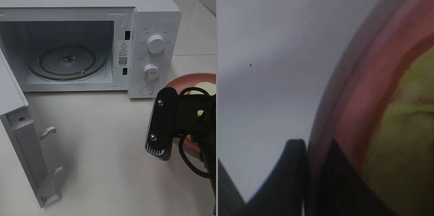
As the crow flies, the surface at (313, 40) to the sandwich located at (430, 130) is 0.139 m.
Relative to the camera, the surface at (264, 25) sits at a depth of 0.230 m.
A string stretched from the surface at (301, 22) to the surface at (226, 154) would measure 0.119 m.
